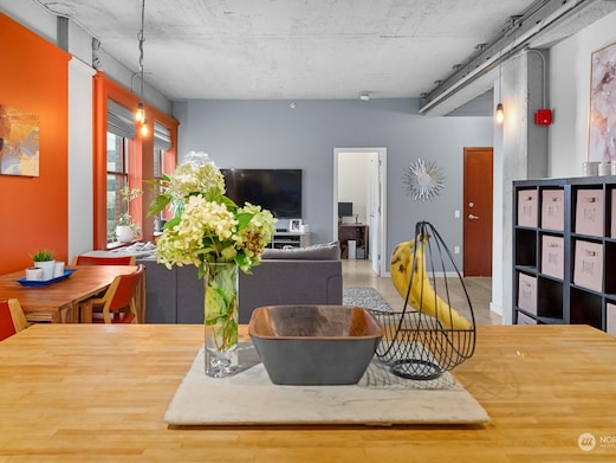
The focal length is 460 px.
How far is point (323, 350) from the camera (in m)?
0.927
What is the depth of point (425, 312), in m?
1.116
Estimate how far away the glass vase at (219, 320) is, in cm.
102.1
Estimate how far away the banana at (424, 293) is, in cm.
112.4
